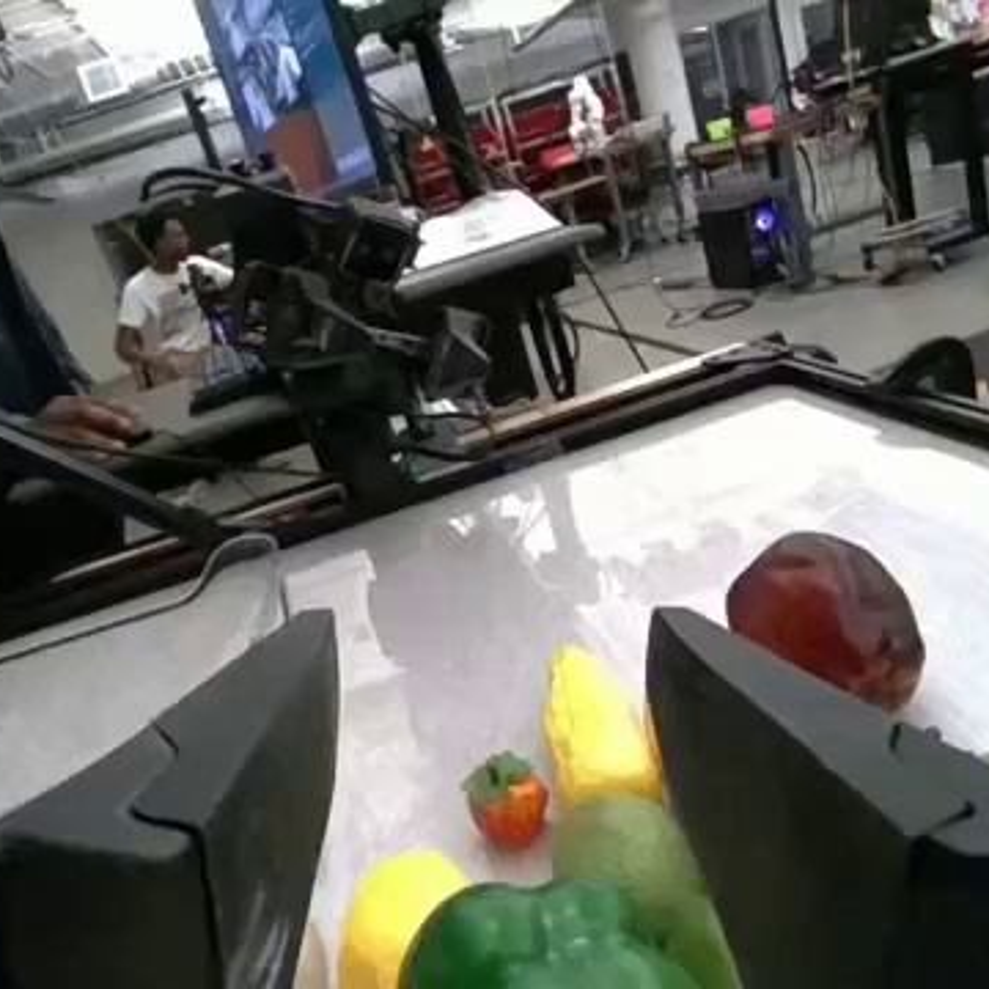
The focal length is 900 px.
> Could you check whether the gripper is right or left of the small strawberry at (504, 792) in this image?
left
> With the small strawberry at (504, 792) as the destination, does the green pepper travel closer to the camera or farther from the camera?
farther
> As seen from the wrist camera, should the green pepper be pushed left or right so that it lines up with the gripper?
left
